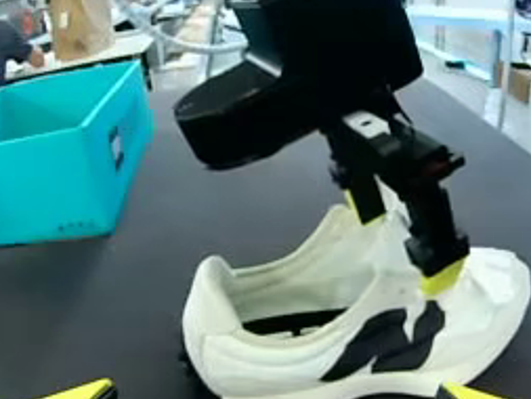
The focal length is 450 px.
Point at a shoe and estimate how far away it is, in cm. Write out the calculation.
Pixel: (299, 305)
Opposite edges: (334, 209), (375, 393)
Span in the image = √((375 - 334)² + (393 - 209)²) = 189 px
Actual span ≈ 13.4 cm
Distance = focal length · actual span / span in the image = 450 · 13.4 / 189 = 31.9 cm
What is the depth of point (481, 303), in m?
0.285
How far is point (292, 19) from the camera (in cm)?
16.2
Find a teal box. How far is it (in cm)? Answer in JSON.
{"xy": [38, 162], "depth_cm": 45.0}
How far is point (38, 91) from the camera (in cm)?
74.2
